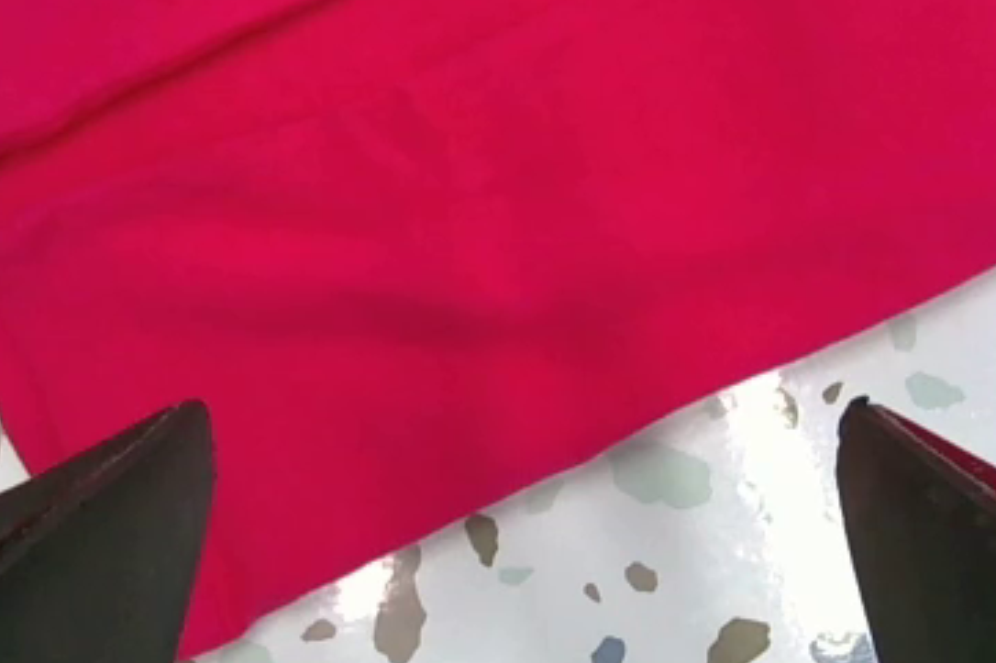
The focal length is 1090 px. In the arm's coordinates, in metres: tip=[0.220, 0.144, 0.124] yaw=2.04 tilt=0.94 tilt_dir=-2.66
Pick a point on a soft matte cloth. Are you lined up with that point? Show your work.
Soft matte cloth: at (419, 50)
Where the gripper would land, going straight down: (533, 406)
Error right in the image ≈ -0.027 m
Error up in the image ≈ 0.086 m
Image right, in the arm's axes = (cos(yaw), sin(yaw)) = (cos(2.04), sin(2.04)) = (-0.452, 0.892)
Image up, in the arm's axes = (-sin(yaw), cos(yaw)) = (-0.892, -0.452)
Move = error right × image right + error up × image up = -0.027 × (-0.452, 0.892) + 0.086 × (-0.892, -0.452) = (-0.065, -0.063) m
Target = tip + move = (0.220, 0.144) + (-0.065, -0.063) = (0.155, 0.081) m
Distance to move = √((-0.065)² + (-0.063)²) = 0.091 m
Lined up (within 0.02 m)? 0.091 ≥ 0.02, so no
